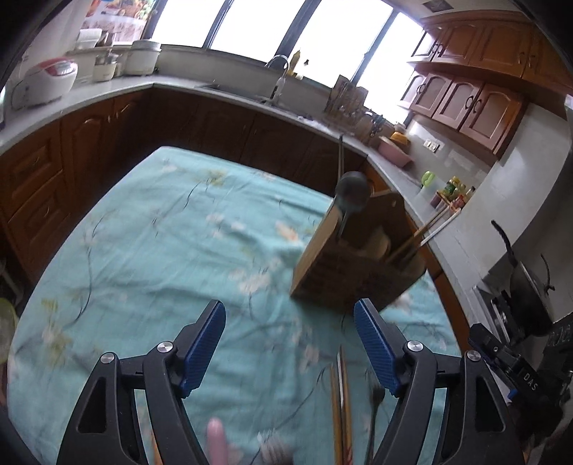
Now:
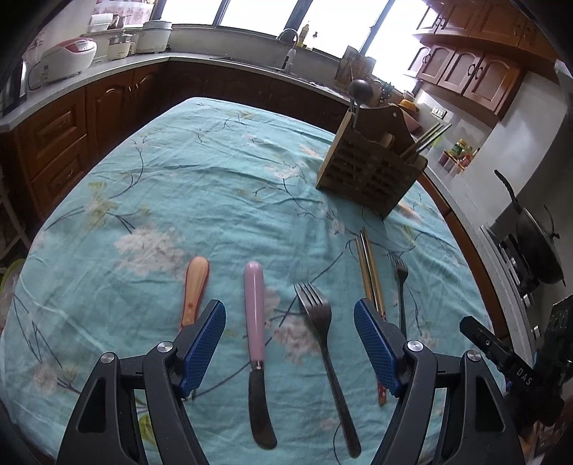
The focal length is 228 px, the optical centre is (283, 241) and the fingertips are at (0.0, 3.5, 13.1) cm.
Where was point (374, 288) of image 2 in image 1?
[343, 419]
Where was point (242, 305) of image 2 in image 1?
out of view
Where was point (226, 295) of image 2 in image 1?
out of view
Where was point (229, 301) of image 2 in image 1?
out of view
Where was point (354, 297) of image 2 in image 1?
[320, 437]
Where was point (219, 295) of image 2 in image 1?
out of view
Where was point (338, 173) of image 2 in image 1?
[317, 285]
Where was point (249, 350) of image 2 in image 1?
out of view
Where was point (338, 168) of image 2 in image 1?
[317, 280]
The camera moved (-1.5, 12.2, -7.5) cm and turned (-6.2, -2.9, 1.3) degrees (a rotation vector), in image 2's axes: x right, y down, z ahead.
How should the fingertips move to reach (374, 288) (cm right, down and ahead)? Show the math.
Match in image 1: (343, 419)
Lens distortion: too large to triangulate
Estimated depth ≈ 22.4 cm
Right of the camera ≈ 9.5 cm
Down from the camera ≈ 4.9 cm
From the fingertips = (right, down, depth) − fingertips = (9.5, 4.9, 22.4) − (0.0, 3.5, 13.1) = (9.5, 1.4, 9.3) cm
Between the fingers? no
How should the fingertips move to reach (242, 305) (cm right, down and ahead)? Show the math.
Match in image 1: out of view, so can't triangulate
Estimated depth ≈ 17.0 cm
Right of the camera ≈ -3.2 cm
Down from the camera ≈ 5.0 cm
From the fingertips = (right, down, depth) − fingertips = (-3.2, 5.0, 17.0) − (0.0, 3.5, 13.1) = (-3.2, 1.5, 3.9) cm
Between the fingers? no
